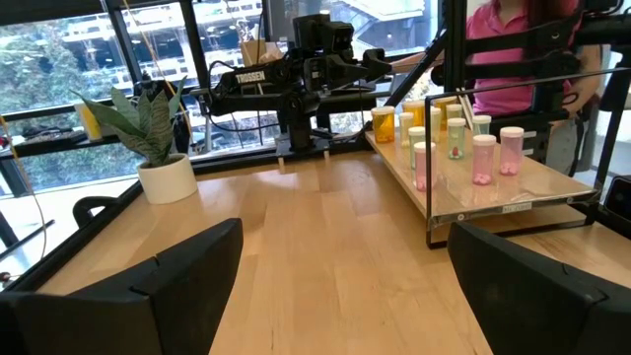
How far is the pink bottle near (485, 141) from my fingertips? Report lengths in centimetres. Answer in JSON. Answer: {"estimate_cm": 36.1}
Can you tell me the distance from the gripper's fingers to the round white bottle cap near (455, 122)? Report lengths in centimetres. Answer in JSON. Answer: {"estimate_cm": 45.0}
